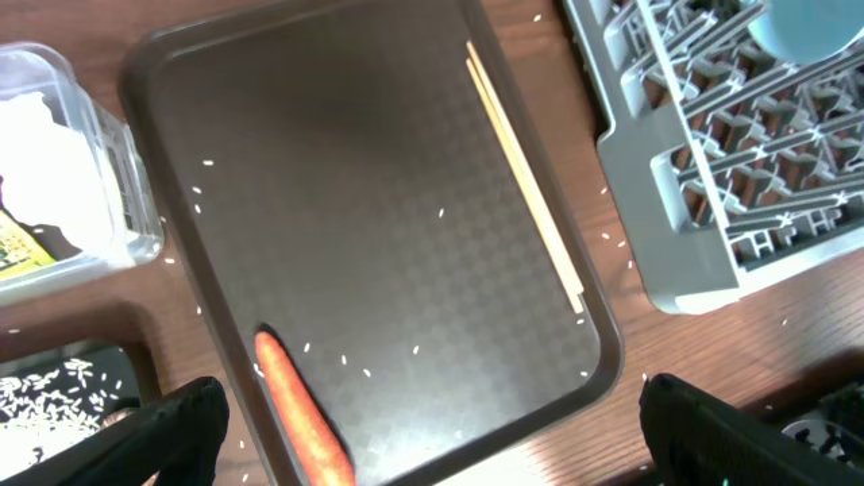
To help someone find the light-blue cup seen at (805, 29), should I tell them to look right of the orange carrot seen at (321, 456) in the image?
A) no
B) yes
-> B
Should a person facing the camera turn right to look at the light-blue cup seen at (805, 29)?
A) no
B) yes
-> A
